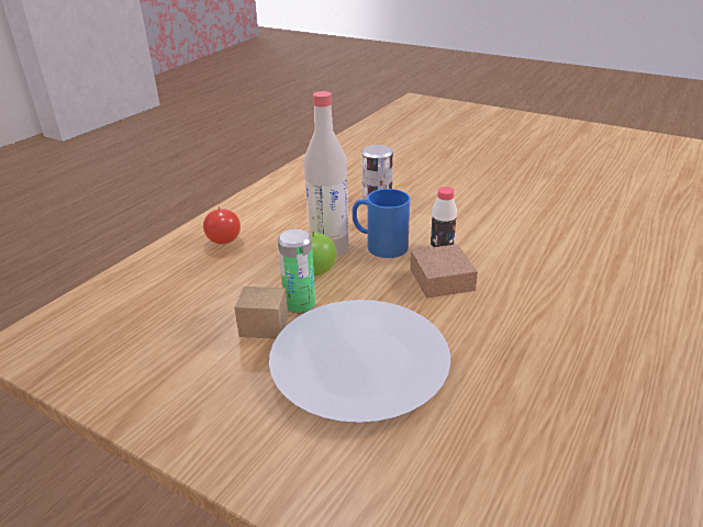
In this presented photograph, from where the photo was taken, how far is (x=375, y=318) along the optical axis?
3.135 feet

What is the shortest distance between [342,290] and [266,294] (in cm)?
15.8

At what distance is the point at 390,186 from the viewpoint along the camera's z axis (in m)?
1.28

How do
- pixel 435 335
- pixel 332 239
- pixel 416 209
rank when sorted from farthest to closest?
pixel 416 209 → pixel 332 239 → pixel 435 335

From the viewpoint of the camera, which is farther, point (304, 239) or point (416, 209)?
point (416, 209)

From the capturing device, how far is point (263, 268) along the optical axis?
1.10 meters

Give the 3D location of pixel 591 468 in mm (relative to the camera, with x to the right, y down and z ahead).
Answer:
(290, 248, 719)

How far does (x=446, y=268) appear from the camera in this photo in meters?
1.02

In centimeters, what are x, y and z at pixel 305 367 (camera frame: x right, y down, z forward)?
(-6.6, 15.1, 87.2)

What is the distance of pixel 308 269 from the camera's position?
948 millimetres

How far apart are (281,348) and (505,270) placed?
1.459 feet

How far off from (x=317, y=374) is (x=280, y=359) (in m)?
0.06

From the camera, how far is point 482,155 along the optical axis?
5.033 feet

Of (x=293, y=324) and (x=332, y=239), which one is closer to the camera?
(x=293, y=324)

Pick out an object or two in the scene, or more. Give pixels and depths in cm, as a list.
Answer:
- can (376, 168): 124.6 cm
- box (443, 270): 101.4 cm
- bottle (444, 219): 108.5 cm
- plate (359, 360): 88.3 cm

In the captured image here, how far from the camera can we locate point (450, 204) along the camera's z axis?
3.537ft

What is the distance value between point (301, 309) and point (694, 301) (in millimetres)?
658

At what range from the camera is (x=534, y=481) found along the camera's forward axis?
27.75 inches
